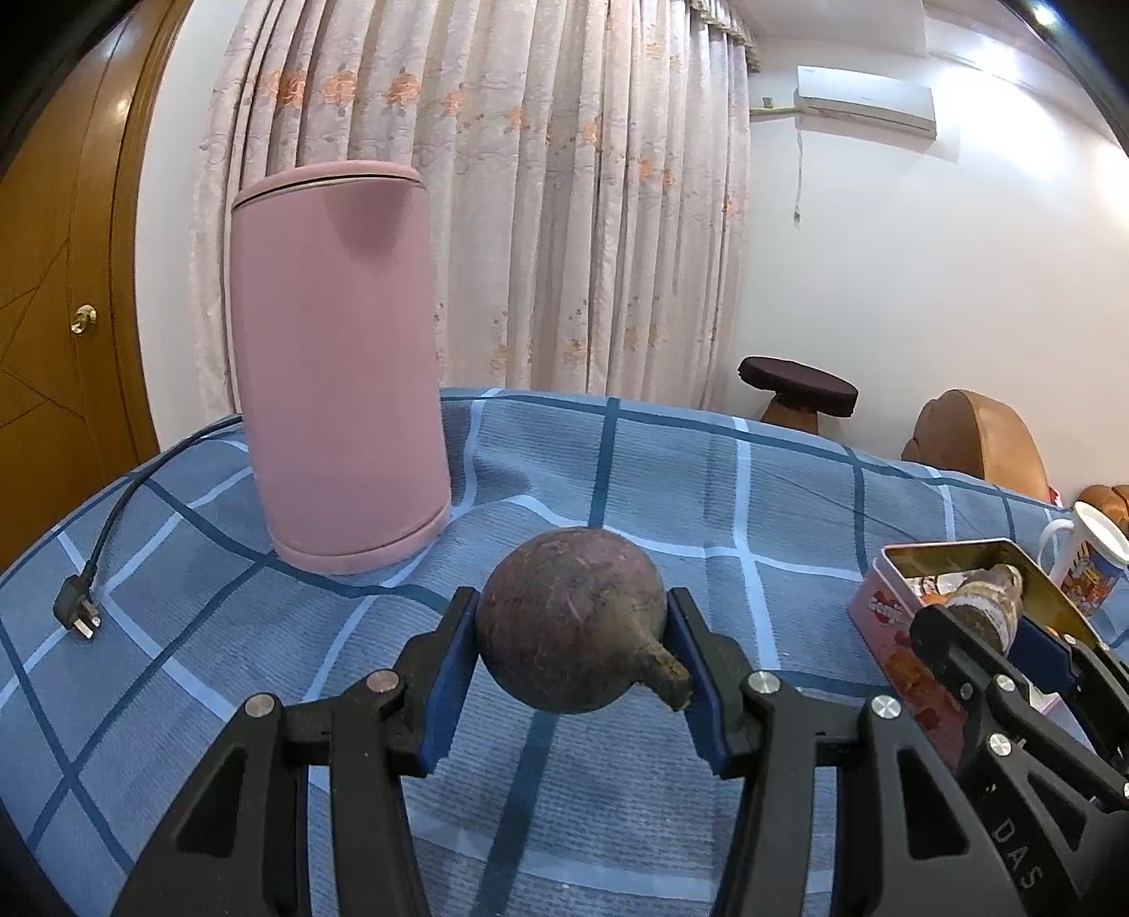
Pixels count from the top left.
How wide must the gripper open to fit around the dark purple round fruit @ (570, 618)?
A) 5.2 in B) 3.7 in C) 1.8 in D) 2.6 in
C)
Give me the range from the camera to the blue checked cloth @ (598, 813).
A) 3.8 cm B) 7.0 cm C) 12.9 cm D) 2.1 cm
C)
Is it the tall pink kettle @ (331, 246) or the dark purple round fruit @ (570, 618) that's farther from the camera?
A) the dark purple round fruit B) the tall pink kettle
B)
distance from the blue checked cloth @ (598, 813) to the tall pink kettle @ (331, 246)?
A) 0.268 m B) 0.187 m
A)
